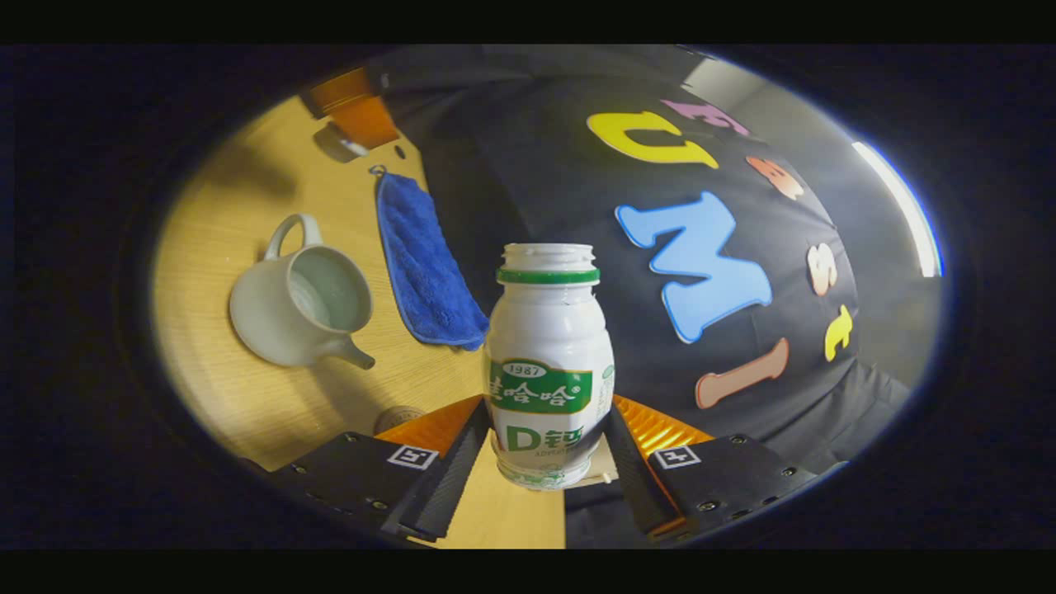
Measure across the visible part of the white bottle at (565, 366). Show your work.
Real size ≈ 5.3 cm
Opposite edges: (487, 366), (613, 366)
Size in the image = 613 − 487 = 126 px
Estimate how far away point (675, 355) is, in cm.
46.5
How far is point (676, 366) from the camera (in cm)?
46.4
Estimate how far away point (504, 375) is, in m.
0.10
